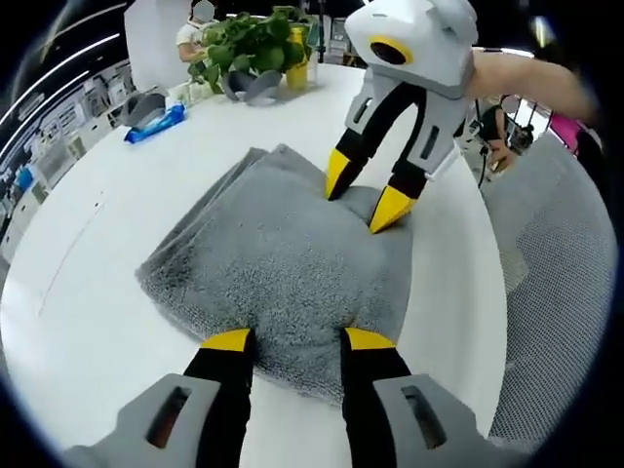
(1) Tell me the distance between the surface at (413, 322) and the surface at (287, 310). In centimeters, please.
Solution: 9.7
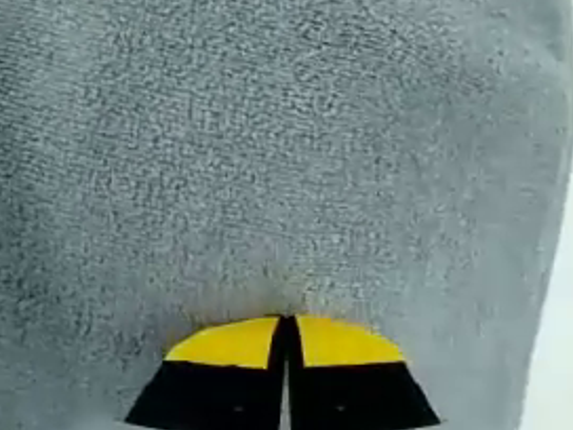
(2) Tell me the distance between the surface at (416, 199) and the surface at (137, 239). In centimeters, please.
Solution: 7.9
